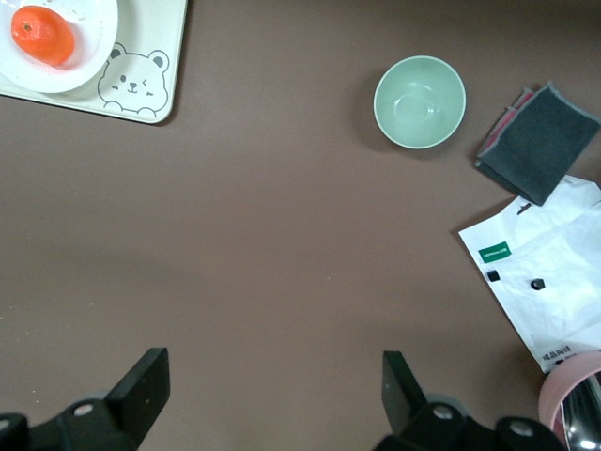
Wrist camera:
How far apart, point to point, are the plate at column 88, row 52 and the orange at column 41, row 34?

6.6 centimetres

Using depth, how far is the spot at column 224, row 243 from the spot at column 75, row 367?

36.3 centimetres

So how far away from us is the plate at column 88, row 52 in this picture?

56.8 centimetres

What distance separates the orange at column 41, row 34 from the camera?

51.0 centimetres

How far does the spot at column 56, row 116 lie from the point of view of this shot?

58.8 centimetres

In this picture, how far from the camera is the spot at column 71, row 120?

58.6 centimetres

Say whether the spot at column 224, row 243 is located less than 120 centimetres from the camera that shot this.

yes

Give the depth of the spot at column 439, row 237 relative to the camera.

55.9 centimetres

